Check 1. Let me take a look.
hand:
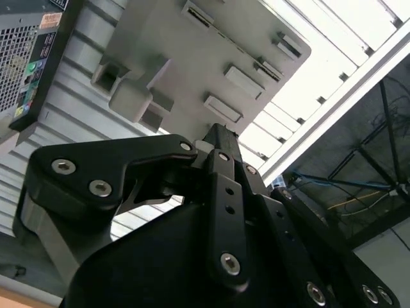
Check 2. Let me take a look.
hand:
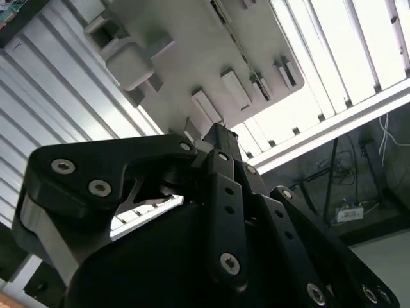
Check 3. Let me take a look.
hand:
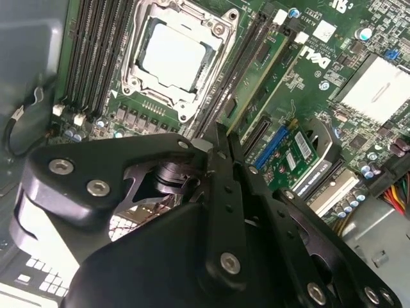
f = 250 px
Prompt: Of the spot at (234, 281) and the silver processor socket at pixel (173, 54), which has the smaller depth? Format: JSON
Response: {"value": "spot at (234, 281)"}

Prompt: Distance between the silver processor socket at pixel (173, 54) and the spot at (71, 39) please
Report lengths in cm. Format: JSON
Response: {"value_cm": 8.8}

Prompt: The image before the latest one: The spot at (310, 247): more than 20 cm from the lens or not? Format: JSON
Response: {"value": false}

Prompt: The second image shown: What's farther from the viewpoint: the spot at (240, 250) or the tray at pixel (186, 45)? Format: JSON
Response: {"value": "tray at pixel (186, 45)"}

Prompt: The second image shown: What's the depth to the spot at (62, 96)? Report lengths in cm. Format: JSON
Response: {"value_cm": 36.6}

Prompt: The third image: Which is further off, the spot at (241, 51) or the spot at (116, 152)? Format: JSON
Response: {"value": "spot at (241, 51)"}

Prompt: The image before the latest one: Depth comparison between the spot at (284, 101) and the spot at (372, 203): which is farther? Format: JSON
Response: {"value": "spot at (372, 203)"}

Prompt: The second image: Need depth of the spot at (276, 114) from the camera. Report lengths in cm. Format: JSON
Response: {"value_cm": 37.0}

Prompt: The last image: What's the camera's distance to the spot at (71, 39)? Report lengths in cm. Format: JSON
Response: {"value_cm": 20.9}

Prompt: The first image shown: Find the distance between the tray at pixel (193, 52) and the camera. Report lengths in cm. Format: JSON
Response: {"value_cm": 32.2}

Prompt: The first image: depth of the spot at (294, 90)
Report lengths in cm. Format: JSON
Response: {"value_cm": 35.1}

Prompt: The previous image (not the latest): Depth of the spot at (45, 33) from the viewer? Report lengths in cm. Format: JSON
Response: {"value_cm": 32.3}

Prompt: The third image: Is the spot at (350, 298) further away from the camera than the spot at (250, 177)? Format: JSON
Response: {"value": false}

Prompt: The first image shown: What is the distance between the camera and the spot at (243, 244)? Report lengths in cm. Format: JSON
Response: {"value_cm": 7.4}

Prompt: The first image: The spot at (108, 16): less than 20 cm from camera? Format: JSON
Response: {"value": false}

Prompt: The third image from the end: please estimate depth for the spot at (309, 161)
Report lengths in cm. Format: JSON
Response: {"value_cm": 137.3}

